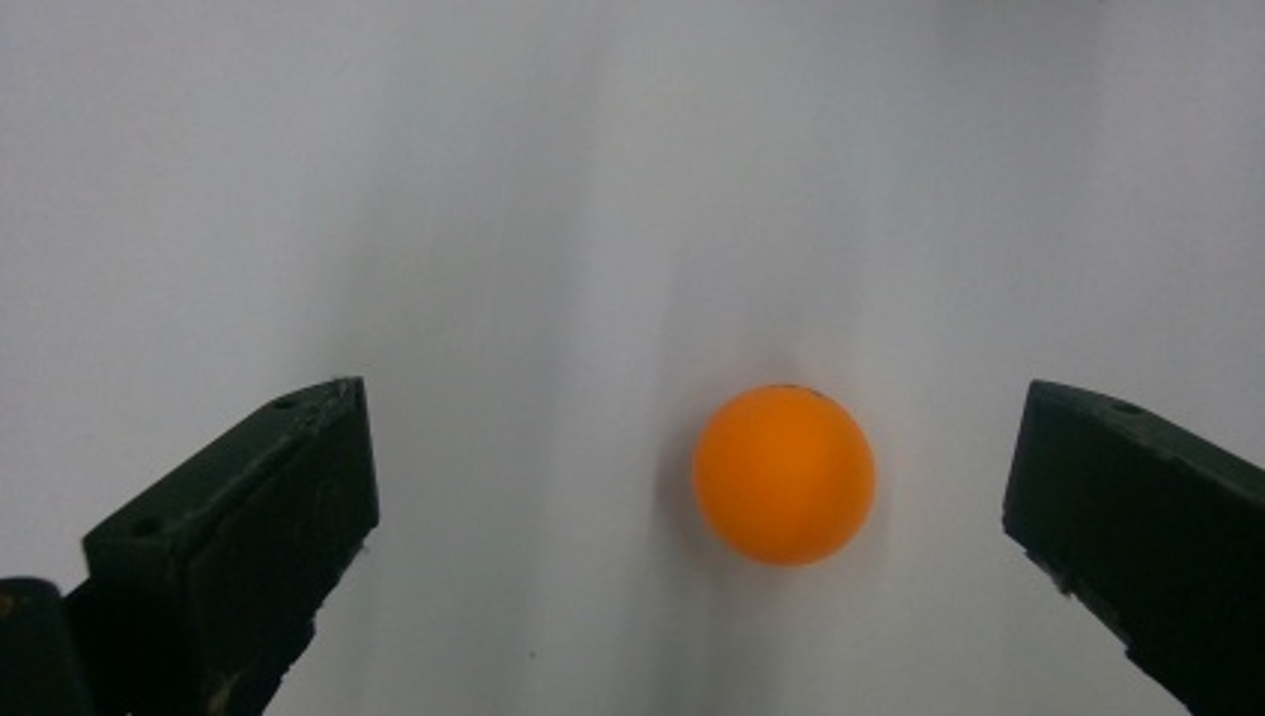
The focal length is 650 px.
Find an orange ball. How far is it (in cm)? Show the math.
Location: (783, 460)
Endpoints: (719, 410), (848, 539)
Size in pixels = sqrt((848 - 719)^2 + (539 - 410)^2) = 182 px
True size ≈ 3.8 cm
Depth = focal length * true size / size in pixels = 650 * 3.8 / 182 = 13.6 cm
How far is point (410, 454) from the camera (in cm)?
18.5
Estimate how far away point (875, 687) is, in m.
0.159
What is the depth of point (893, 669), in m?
0.159
